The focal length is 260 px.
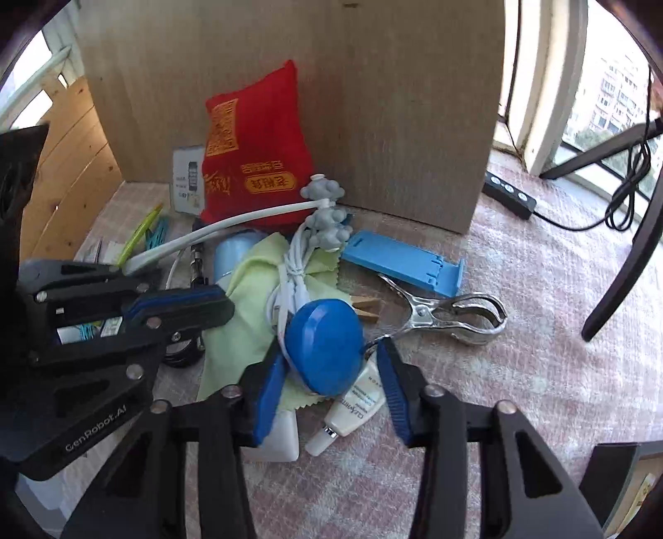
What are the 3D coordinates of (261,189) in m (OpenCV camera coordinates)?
(-0.045, -0.054, 0.150)

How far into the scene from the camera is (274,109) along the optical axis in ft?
0.394

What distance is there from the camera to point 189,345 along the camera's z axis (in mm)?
158

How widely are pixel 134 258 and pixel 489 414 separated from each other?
0.941 feet

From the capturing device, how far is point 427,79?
99mm

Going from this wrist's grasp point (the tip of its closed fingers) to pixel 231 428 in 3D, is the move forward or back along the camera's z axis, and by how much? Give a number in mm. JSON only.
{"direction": "back", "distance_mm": 69}

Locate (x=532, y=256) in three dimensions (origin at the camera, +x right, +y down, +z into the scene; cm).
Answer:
(15.3, -1.5, 15.0)

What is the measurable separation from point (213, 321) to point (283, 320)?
3.8cm

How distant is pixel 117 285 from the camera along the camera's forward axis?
0.099 m

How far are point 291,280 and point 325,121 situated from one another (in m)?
0.105

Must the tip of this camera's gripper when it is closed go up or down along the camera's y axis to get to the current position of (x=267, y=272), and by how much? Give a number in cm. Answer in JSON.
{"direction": "up", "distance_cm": 3.8}

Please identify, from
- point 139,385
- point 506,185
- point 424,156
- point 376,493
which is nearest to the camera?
point 139,385

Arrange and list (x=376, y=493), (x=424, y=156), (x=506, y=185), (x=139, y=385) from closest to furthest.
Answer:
(x=139, y=385) < (x=376, y=493) < (x=424, y=156) < (x=506, y=185)

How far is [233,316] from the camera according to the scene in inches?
5.32

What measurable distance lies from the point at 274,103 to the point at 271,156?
33 mm

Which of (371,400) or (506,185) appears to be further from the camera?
(506,185)

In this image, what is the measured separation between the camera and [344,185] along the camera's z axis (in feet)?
0.593

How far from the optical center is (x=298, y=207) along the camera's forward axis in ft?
0.479

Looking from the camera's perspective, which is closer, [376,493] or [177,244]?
[376,493]

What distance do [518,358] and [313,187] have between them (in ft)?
0.543

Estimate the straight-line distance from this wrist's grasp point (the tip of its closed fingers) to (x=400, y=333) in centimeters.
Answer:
3.6

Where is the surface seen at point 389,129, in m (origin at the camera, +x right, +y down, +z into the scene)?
(0.034, -0.088, 0.133)

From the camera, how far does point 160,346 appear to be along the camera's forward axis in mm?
85

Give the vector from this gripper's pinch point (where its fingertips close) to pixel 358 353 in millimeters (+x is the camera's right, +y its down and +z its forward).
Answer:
(12, 5, 1)

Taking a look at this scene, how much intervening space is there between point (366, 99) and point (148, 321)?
6.47 inches

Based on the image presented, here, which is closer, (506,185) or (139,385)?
(139,385)

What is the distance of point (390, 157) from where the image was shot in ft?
0.485
